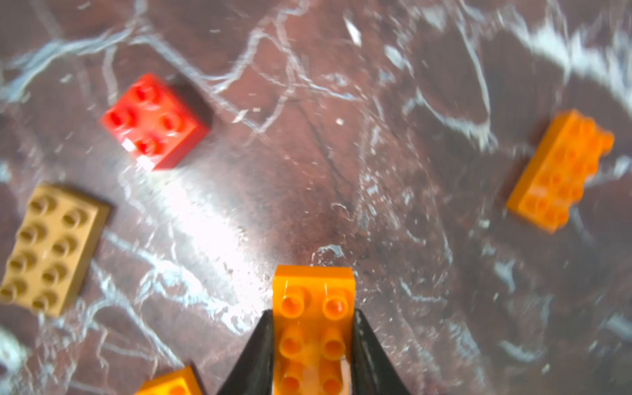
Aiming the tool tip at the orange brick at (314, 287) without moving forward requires 0.001 m to the right and 0.020 m up.
